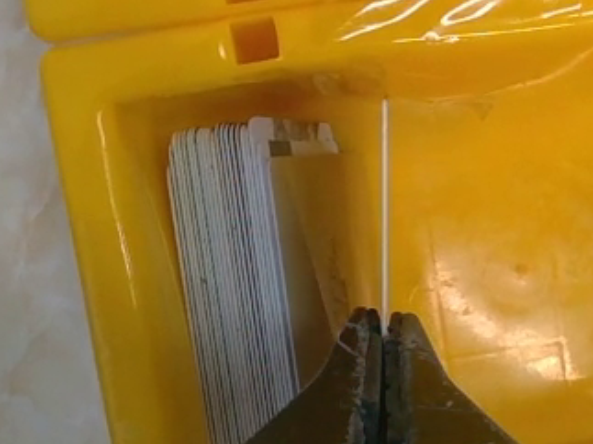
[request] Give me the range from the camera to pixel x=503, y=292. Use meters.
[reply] 0.206
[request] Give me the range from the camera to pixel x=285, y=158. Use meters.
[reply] 0.156
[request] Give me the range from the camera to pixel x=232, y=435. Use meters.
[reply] 0.153
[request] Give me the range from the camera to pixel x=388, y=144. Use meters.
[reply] 0.202
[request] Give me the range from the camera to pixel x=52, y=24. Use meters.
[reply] 0.140
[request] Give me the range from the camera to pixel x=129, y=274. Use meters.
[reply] 0.142
